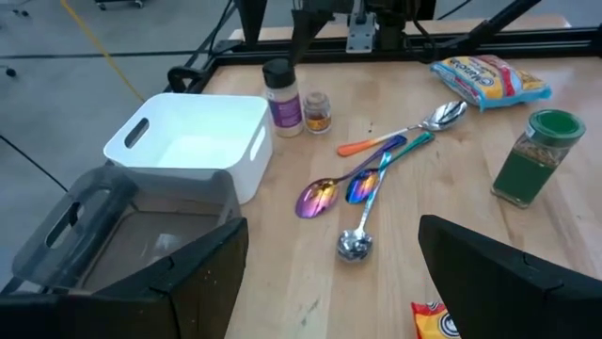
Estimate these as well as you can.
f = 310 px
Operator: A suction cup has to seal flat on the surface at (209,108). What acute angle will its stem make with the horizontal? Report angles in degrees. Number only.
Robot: 1
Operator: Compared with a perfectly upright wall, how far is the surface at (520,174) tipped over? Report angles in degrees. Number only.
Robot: 0
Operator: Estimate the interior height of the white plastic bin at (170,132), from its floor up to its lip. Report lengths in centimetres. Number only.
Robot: 8
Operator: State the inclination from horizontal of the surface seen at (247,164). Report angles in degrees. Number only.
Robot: 85
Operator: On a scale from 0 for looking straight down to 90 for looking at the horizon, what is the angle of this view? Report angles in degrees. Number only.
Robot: 43
